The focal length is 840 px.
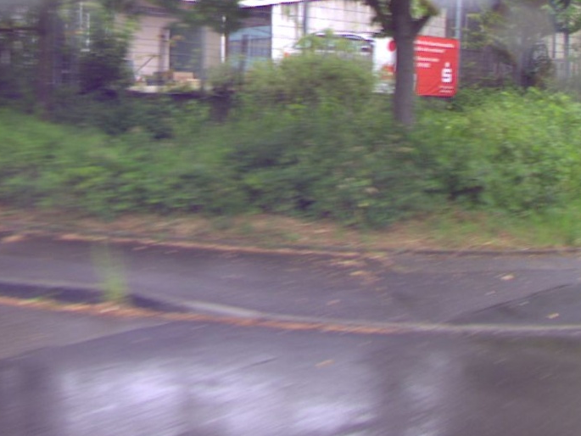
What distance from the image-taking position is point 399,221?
893cm

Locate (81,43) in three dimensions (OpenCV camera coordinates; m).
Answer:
(-3.03, -2.43, 11.86)

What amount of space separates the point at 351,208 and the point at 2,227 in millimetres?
3421

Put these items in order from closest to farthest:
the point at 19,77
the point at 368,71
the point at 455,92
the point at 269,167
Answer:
1. the point at 269,167
2. the point at 19,77
3. the point at 368,71
4. the point at 455,92

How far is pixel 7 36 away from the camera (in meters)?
11.4

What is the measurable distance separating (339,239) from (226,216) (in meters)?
1.09

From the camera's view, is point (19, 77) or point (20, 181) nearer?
point (20, 181)

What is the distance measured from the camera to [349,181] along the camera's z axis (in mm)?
8436

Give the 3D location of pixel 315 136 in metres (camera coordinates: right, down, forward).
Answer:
(0.26, -0.85, 9.34)

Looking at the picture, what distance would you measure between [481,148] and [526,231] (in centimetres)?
131

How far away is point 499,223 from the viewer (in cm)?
935

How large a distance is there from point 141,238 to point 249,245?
3.36 ft

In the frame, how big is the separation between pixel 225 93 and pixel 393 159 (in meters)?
4.94

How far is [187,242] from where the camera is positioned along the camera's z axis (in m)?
7.97

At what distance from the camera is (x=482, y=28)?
20726 millimetres

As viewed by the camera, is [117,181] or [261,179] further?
[261,179]

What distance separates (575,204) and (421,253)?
3.66 metres

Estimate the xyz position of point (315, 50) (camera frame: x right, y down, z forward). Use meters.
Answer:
(0.42, -2.69, 14.26)

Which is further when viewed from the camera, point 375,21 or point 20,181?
point 375,21

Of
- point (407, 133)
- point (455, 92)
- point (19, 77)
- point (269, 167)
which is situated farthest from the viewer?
point (455, 92)

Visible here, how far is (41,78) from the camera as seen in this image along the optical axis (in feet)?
33.5

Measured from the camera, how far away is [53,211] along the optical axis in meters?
8.07

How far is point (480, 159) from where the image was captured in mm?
10564
